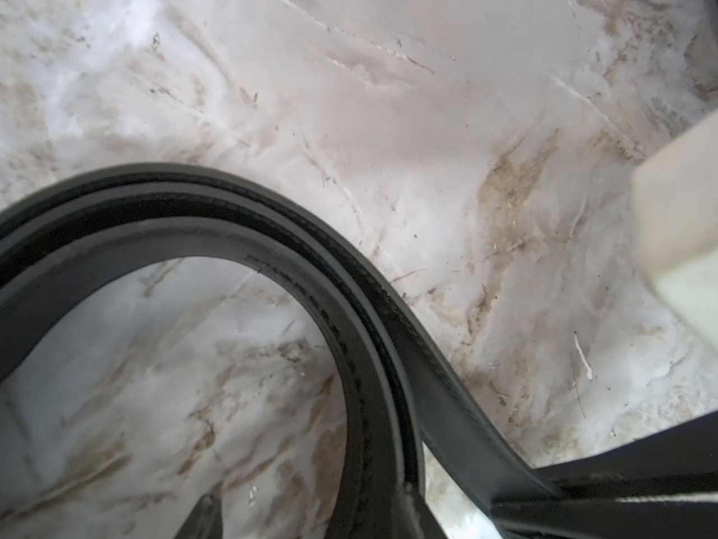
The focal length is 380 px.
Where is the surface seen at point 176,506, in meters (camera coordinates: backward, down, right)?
(-0.100, 0.066, -0.054)

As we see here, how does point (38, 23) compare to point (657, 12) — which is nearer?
point (38, 23)

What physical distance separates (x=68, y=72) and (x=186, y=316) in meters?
0.082

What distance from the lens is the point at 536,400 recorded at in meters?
0.157

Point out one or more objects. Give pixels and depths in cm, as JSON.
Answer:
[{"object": "black belt", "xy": [367, 320], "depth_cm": 10.4}]

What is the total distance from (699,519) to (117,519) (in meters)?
0.143

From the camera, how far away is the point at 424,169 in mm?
156

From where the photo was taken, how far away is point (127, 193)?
0.284 ft

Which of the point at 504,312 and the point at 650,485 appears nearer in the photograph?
the point at 650,485

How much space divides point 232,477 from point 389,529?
48 mm

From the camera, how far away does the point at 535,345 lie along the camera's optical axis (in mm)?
162

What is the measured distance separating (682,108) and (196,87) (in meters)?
0.231

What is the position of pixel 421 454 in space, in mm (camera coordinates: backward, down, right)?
(-107, 49, 17)

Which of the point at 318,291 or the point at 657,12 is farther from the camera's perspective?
the point at 657,12

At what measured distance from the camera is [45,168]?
103 millimetres

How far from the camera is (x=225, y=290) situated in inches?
4.62

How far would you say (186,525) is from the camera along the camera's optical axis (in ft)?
0.239

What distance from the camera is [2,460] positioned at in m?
0.085
